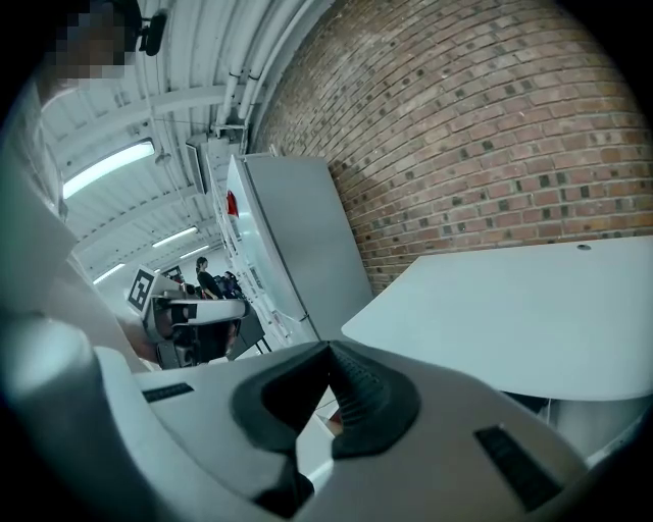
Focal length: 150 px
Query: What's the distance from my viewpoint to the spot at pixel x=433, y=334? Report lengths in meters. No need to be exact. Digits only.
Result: 0.28
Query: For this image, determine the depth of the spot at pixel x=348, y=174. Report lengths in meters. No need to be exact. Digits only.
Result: 0.88
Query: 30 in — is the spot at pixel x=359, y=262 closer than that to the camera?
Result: No.
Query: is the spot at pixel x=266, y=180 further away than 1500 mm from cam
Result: No.
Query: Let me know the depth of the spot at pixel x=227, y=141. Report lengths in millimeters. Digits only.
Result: 1360
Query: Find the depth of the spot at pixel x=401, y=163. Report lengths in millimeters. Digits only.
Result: 625
